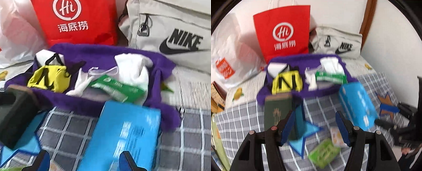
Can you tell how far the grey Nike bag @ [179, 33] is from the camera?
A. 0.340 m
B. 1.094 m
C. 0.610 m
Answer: A.
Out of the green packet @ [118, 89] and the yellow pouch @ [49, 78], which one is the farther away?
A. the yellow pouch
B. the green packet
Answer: A.
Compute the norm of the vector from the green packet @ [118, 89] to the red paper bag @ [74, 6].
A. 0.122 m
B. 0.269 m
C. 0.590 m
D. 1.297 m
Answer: B.
